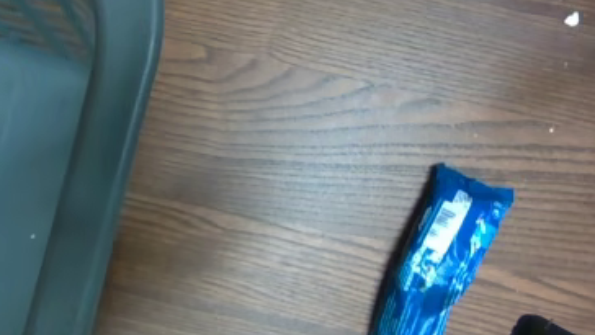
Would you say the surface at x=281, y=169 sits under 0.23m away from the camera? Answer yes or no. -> No.
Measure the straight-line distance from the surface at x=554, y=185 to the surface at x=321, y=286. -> 0.200m.
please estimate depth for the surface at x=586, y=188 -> 0.452m.
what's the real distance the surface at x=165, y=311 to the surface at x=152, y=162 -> 0.117m.
